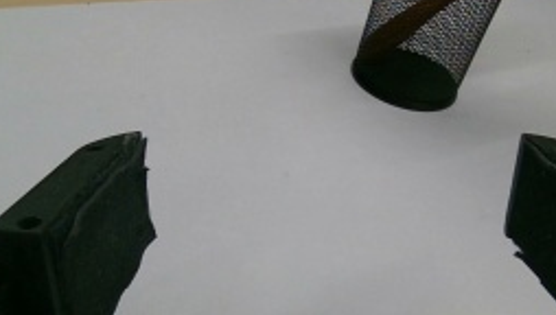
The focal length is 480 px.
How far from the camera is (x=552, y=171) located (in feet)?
0.282

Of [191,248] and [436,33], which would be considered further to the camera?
[436,33]

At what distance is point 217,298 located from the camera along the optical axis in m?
0.197

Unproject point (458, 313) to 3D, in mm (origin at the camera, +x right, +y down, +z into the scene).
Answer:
(81, 70, 209)

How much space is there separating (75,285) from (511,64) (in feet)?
1.444

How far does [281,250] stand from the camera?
0.221 metres

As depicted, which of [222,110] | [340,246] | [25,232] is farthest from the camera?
[222,110]

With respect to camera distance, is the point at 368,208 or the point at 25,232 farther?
the point at 368,208

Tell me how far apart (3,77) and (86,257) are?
0.844ft

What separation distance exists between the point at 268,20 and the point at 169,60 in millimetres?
113

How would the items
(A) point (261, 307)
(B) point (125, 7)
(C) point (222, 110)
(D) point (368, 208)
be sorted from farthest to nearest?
(B) point (125, 7)
(C) point (222, 110)
(D) point (368, 208)
(A) point (261, 307)

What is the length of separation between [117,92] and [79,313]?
0.239 m

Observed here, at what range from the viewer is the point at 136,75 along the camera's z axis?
0.313 metres

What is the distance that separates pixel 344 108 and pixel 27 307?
0.271 metres

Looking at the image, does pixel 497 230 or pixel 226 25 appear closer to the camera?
pixel 497 230

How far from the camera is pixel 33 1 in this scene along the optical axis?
0.410 m

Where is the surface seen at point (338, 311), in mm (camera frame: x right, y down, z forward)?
(26, 66, 201)

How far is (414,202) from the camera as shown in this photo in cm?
26.1

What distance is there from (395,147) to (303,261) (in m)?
0.115

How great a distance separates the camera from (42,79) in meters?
0.293

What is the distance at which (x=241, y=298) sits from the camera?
19.9 cm

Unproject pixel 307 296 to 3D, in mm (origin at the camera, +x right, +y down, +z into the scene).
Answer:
(13, 60, 204)

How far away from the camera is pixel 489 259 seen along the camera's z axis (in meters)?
0.236
